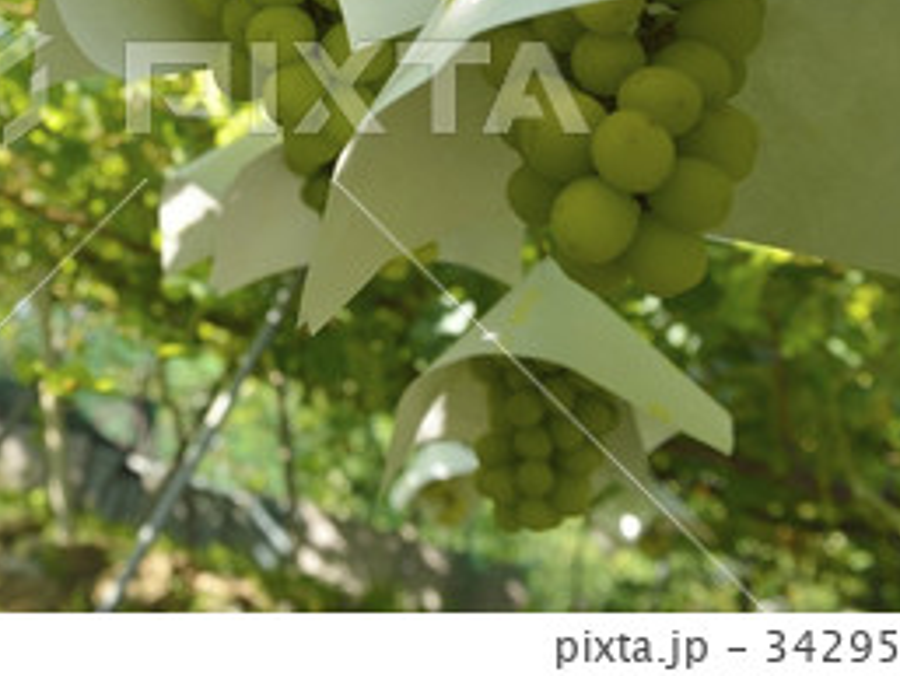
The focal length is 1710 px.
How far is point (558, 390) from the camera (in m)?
1.123
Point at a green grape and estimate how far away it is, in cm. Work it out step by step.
Position in the image: (726, 19)
Opposite edges: (677, 22), (761, 19)
Apparent size = sqrt((761 - 677)^2 + (22 - 19)^2) = 84 px
Physical size ≈ 3.1 cm
Distance = focal length * physical size / apparent size = 1710 * 3.1 / 84 = 63.1 cm
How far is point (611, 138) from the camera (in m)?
0.615
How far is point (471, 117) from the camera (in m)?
0.687
